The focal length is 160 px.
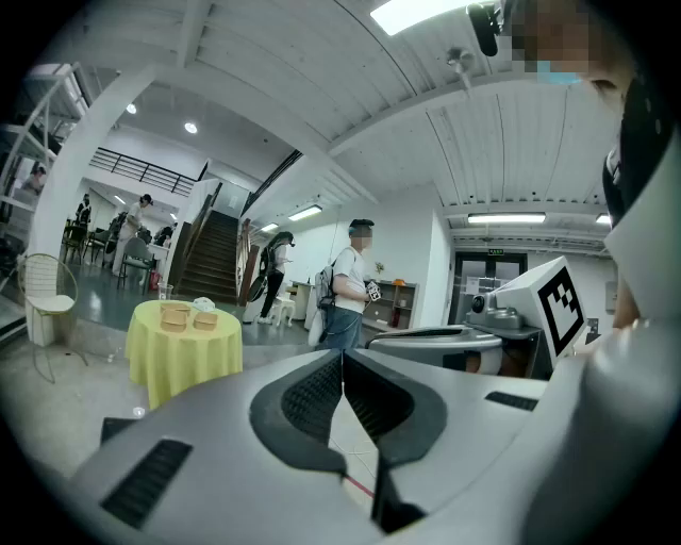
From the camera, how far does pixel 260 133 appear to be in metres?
4.338

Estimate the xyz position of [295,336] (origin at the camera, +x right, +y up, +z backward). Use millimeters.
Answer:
(-638, -920, -2113)

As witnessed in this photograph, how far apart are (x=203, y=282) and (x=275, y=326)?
6.418 ft

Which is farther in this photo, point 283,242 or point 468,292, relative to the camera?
point 468,292

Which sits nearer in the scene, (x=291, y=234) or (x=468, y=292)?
(x=291, y=234)

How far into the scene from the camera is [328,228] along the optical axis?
11.472ft

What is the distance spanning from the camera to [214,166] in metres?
5.299

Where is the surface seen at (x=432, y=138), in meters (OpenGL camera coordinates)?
(1.039, 1.506, -1.369)

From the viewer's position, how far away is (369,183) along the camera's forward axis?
2.444m

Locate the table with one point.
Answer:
(183, 351)

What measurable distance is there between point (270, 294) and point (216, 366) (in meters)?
1.839

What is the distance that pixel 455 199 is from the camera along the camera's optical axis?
225.2 cm

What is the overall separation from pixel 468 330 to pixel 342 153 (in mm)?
2475

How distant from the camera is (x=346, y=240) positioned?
3053mm

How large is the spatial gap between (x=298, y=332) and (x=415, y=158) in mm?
2974

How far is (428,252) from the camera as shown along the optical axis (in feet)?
6.400

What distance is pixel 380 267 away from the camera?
7.810ft

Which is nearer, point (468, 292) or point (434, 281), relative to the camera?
point (434, 281)
